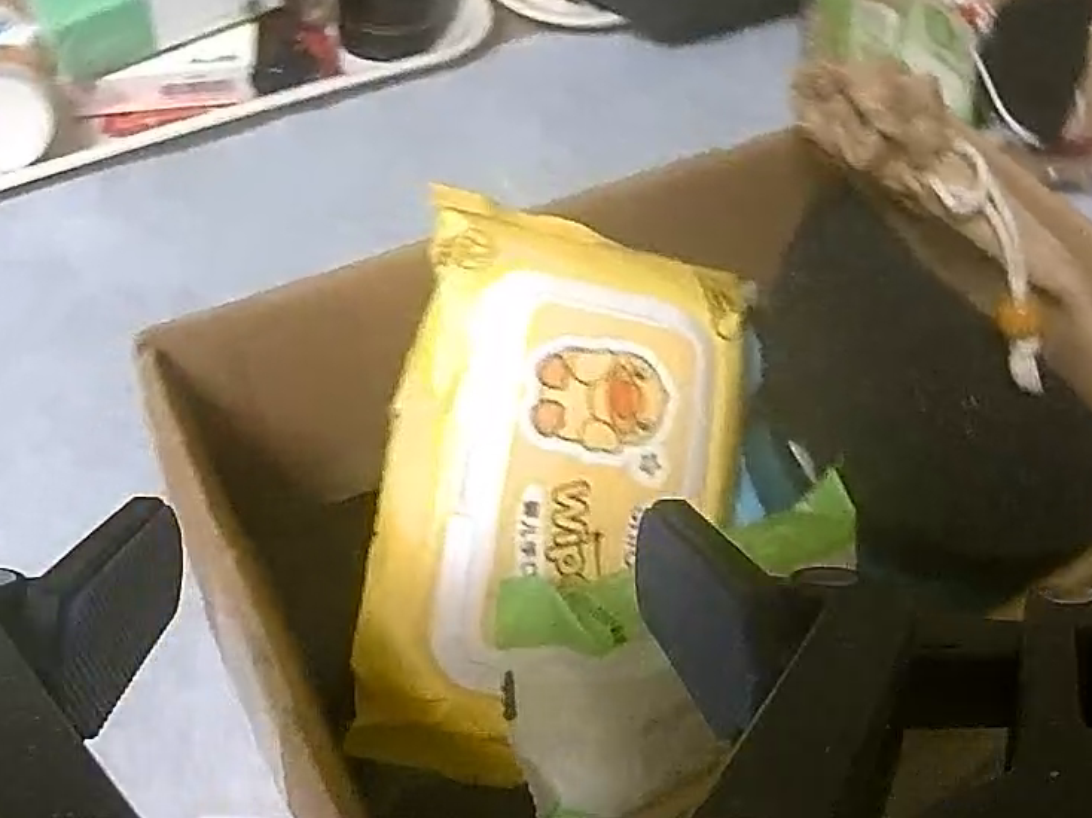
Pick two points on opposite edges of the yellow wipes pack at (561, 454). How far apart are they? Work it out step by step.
True size ≈ 13.4 cm
Endpoints: (499, 783), (602, 238)
Size in pixels = √((602 - 499)² + (783 - 238)²) = 555 px
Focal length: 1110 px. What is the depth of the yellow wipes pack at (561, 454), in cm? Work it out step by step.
Distance = focal length × true size / size in pixels = 1110 × 13.4 / 555 = 26.8 cm
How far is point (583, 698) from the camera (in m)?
0.210
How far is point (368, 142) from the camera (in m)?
0.586
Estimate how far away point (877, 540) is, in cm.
25.8
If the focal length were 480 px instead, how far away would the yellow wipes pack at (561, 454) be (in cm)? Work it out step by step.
Distance = focal length × true size / size in pixels = 480 × 13.4 / 555 = 11.6 cm
